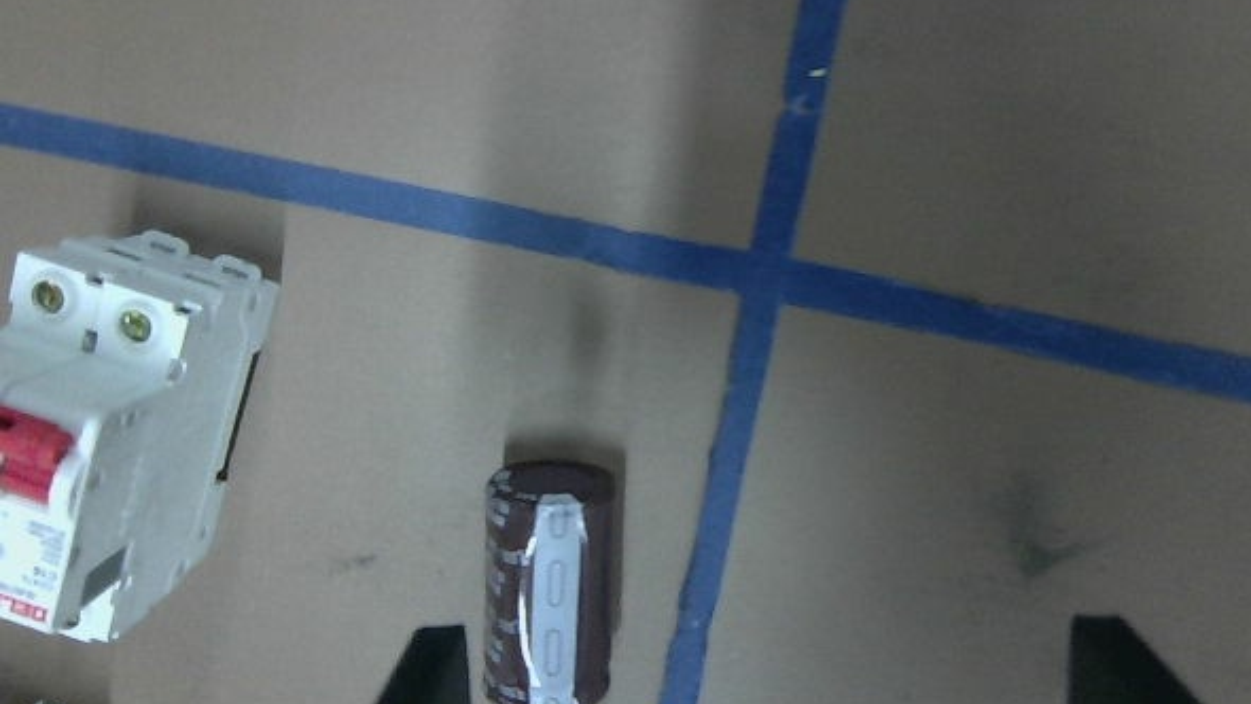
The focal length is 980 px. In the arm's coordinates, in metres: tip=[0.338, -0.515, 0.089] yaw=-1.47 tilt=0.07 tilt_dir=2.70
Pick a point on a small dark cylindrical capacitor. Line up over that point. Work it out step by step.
Small dark cylindrical capacitor: at (548, 509)
Going straight down, the gripper lands at: (746, 473)
Gap right in the picture ≈ -0.044 m
Gap up in the picture ≈ 0.002 m
Picture right, in the arm's axes = (cos(yaw), sin(yaw)) = (cos(-1.47), sin(-1.47)) = (0.101, -0.995)
Picture up, in the arm's axes = (-sin(yaw), cos(yaw)) = (0.995, 0.101)
Move = gap right × picture right + gap up × picture up = -0.044 × (0.101, -0.995) + 0.002 × (0.995, 0.101) = (-0.002, 0.044) m
Target = tip + move = (0.338, -0.515) + (-0.002, 0.044) = (0.336, -0.471) m
Distance to move = √((-0.002)² + 0.044²) = 0.044 m
Already lined up (within 0.02 m)? 0.044 ≥ 0.02, so no
